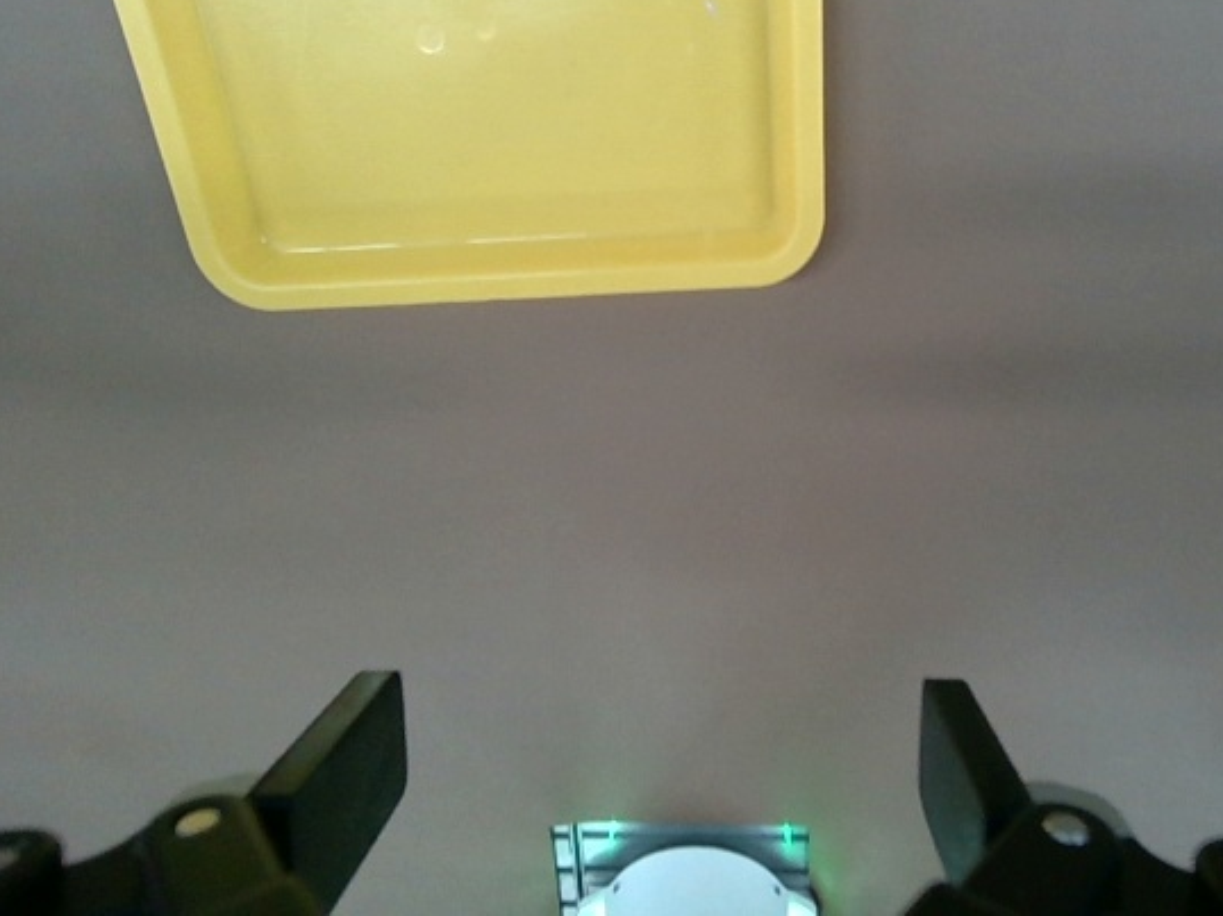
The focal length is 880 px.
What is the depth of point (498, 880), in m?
0.695
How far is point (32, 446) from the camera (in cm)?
54.2
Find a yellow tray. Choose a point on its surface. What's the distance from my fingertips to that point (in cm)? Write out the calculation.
Where the fingertips would meet: pixel (670, 694), depth ~ 16.4 cm
Yellow tray: pixel (521, 267), depth ~ 47.1 cm
Forward = object depth - fingertip depth = 47.1 - 16.4 = 30.7 cm
Right of the fingertips ~ -10.0 cm
Down from the fingertips ~ -11.7 cm
Straight-line distance = sqrt(forward**2 + right**2 + down**2) = sqrt(30.7**2 + (-10.0)**2 + (-11.7)**2) = 34.3 cm
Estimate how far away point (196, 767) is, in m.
0.649
